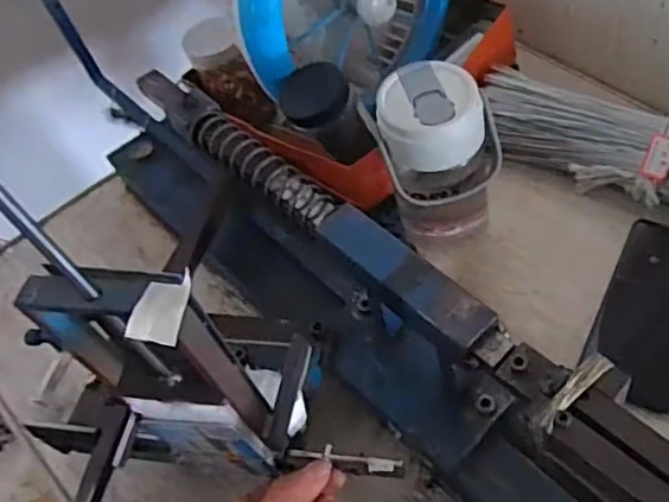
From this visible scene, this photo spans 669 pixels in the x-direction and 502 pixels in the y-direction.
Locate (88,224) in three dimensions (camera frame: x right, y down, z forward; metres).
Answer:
(-0.223, -0.026, 0.693)

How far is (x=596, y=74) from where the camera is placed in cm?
65.7

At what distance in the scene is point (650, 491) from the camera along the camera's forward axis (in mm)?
299

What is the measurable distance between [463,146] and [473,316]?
17.1 centimetres

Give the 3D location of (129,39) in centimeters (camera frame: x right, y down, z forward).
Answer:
(-27.4, -29.9, 100.8)

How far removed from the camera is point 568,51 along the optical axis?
669 millimetres

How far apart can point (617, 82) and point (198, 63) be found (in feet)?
1.353

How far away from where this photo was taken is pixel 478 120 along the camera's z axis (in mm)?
494

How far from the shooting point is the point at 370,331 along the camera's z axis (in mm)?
505

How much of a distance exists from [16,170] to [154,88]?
21.66 inches

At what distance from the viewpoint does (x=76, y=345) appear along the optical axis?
0.340 m

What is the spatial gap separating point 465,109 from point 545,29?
0.878ft

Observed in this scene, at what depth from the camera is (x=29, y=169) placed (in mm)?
1039

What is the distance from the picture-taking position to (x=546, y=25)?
675 mm

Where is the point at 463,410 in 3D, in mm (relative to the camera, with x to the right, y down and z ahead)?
(91, 107, 453)

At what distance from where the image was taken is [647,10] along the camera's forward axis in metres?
0.562
